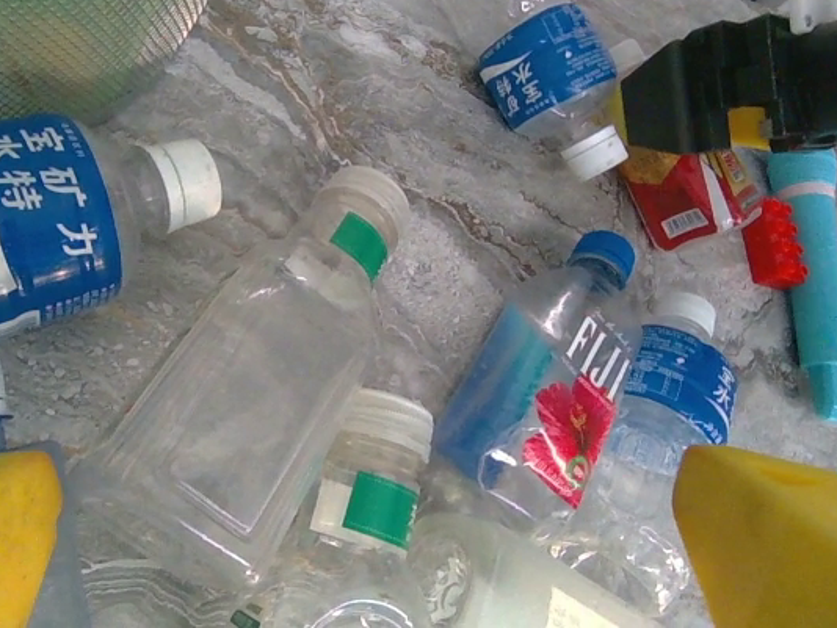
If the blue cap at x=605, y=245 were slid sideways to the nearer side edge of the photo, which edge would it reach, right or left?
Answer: right
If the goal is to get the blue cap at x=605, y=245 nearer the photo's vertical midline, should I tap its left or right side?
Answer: right
